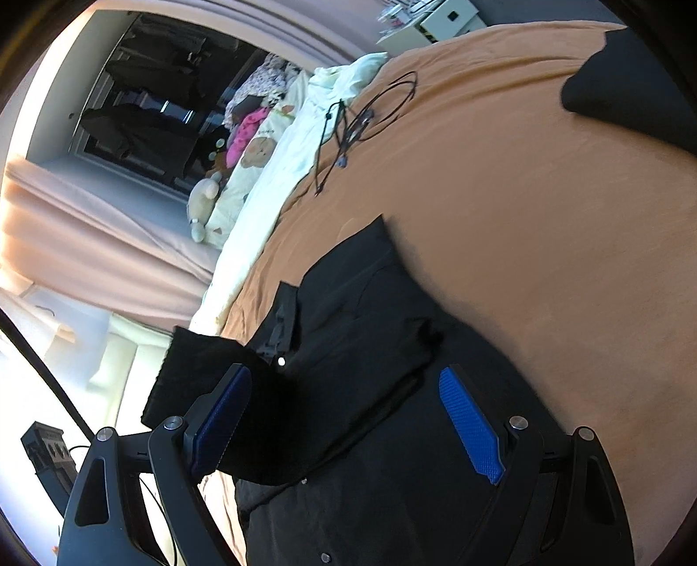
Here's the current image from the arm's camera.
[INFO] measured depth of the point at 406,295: 27 cm.
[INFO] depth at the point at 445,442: 16 cm.
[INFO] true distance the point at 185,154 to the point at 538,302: 189 cm.
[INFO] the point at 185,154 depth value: 137 cm.
